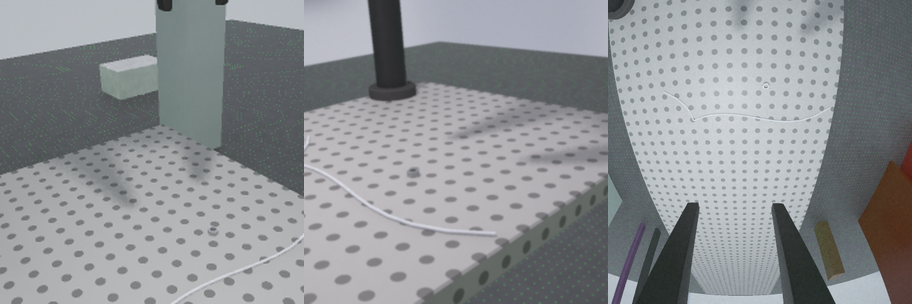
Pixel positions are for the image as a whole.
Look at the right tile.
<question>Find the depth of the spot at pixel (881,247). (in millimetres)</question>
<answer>1441</answer>
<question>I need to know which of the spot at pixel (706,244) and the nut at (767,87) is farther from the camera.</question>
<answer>spot at pixel (706,244)</answer>
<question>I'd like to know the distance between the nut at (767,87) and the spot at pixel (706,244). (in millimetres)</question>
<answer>651</answer>
